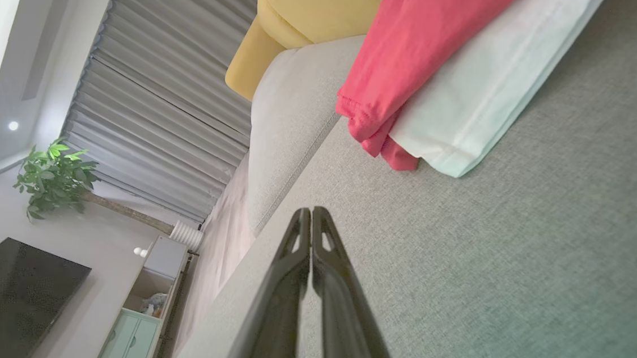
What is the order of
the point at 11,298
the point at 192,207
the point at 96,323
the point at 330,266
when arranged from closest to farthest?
the point at 330,266 → the point at 11,298 → the point at 96,323 → the point at 192,207

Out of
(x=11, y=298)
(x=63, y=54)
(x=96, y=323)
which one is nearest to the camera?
(x=11, y=298)

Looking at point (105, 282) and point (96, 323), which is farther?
point (105, 282)

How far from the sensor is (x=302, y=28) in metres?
1.293

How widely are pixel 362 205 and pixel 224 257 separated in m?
2.091

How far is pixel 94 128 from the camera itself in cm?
327.6

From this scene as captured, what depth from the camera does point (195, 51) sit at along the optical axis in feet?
10.569

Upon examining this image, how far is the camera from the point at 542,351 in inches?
4.14

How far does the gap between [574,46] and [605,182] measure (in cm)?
8.6

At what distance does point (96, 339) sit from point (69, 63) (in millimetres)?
2905

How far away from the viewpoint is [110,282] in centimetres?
244.1

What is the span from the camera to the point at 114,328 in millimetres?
1854

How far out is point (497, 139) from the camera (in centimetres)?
16.5

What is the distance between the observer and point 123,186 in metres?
3.595

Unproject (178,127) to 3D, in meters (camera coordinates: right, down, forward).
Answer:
(-1.752, -0.650, 3.473)

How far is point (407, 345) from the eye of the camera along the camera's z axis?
147mm

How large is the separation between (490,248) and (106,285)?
10.445 ft

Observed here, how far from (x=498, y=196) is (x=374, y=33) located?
17.4 cm

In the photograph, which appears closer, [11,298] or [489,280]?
[489,280]

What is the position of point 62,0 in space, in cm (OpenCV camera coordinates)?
(-249.3, -174.4, 259.3)

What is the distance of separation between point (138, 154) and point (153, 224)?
3.195 ft

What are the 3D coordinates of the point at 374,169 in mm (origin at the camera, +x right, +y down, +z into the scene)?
(49, -8, 249)

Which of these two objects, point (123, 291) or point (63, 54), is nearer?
point (123, 291)
